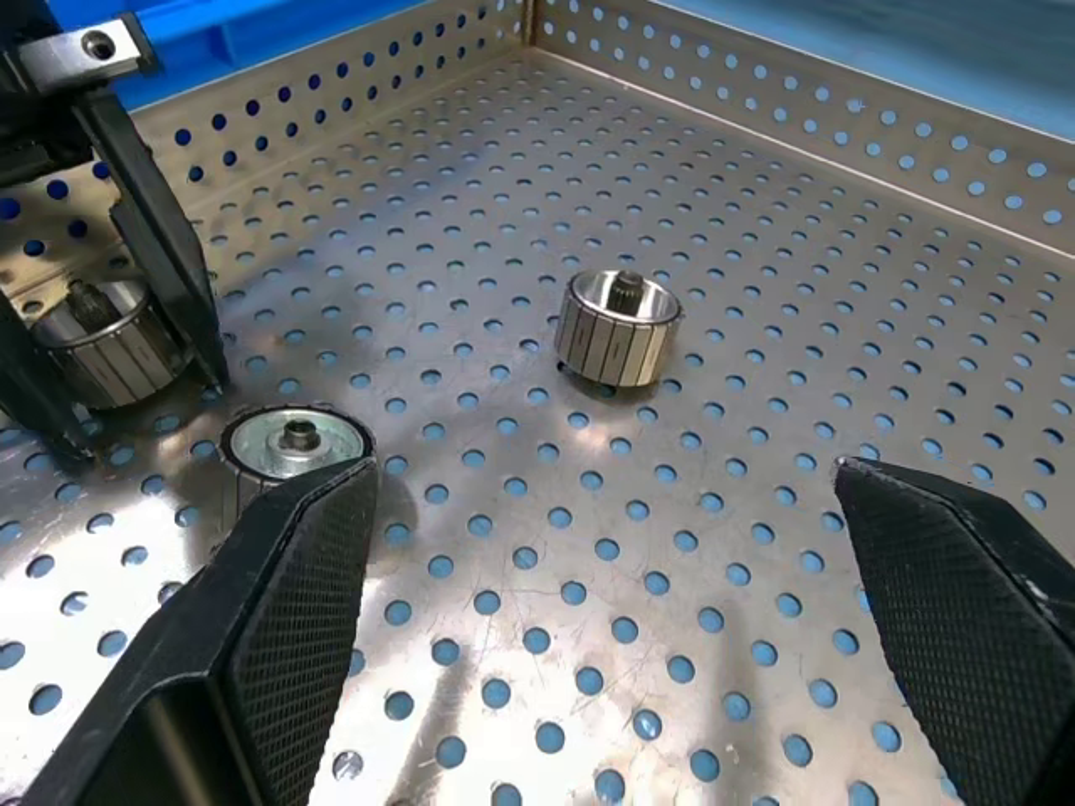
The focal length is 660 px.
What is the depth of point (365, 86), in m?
0.295
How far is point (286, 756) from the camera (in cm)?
6.7
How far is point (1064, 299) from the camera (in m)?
0.254
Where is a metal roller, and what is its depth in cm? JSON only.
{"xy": [617, 326], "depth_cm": 19.1}
